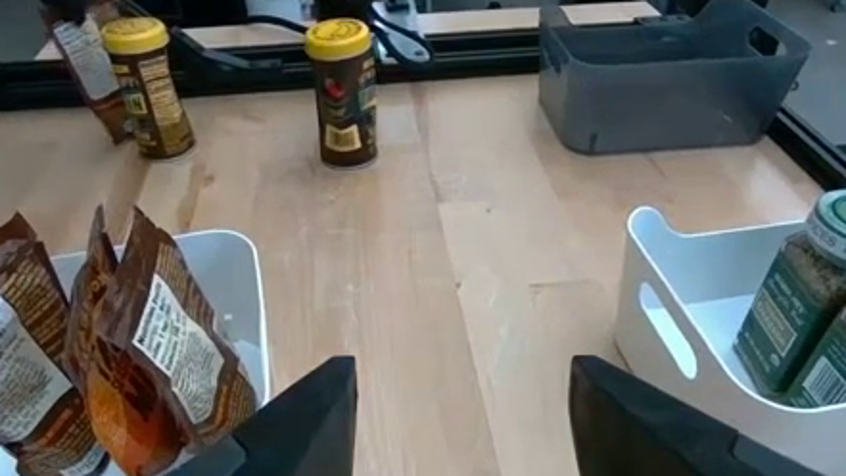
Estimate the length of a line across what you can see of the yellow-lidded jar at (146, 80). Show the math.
Actual size ≈ 11.1 cm
Edge pixels: (131, 18), (165, 158)
Size in pixels = √((165 − 131)² + (158 − 18)²) = 144 px
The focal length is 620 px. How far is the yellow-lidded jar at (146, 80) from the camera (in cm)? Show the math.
Depth = focal length × actual size / size in pixels = 620 × 11.1 / 144 = 47.8 cm
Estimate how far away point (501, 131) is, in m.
0.557
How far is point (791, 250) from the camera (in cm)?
30.1
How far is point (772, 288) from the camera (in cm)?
31.8
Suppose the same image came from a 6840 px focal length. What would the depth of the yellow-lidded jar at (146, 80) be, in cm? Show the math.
Depth = focal length × actual size / size in pixels = 6840 × 11.1 / 144 = 527.2 cm
